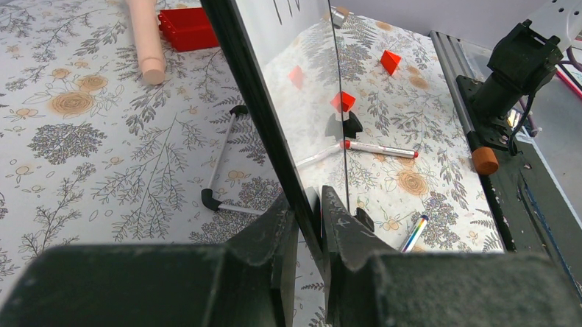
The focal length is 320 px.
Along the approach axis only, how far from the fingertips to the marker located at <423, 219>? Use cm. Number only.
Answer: 9.2
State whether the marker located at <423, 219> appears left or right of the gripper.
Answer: right
